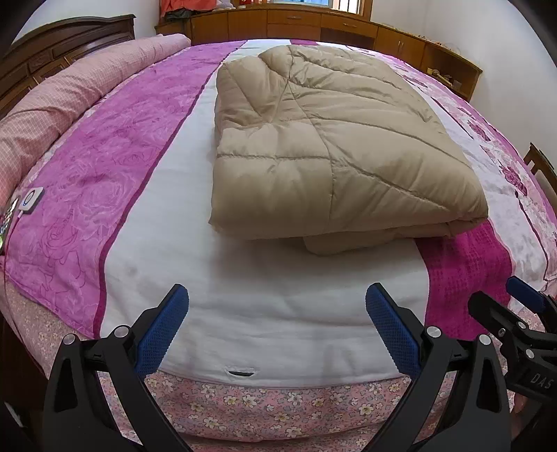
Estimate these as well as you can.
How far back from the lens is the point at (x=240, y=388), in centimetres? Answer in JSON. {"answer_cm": 12.9}
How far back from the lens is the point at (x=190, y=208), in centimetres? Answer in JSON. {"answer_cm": 19.5}
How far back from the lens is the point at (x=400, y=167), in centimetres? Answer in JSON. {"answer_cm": 10.8}
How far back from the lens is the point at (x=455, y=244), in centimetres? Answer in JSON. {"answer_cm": 16.8}
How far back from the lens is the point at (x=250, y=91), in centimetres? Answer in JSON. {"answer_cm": 16.4}
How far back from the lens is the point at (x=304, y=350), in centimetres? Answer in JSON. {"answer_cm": 13.6}
